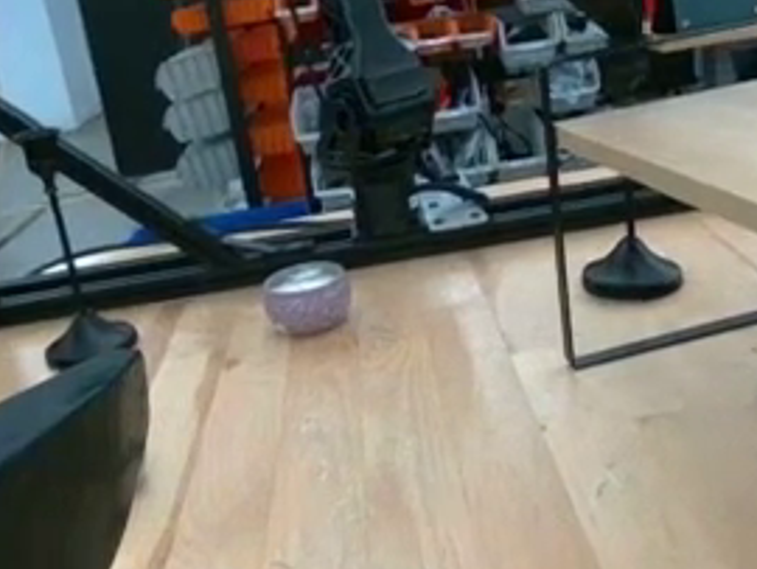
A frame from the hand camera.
Find the distance between the purple-patterned bowl and the camera. No need to be exact. Write numbers in words.
six hundred thirty-four millimetres
What's the grasp width for the purple-patterned bowl? No need to be exact. Write numbers in words.
fifty-nine millimetres
What is the true 3D distance from the purple-patterned bowl seen at <307, 298> to the tall holder seen at <632, 276>? No need to be exact. Write numbers in words.
two hundred twenty-four millimetres
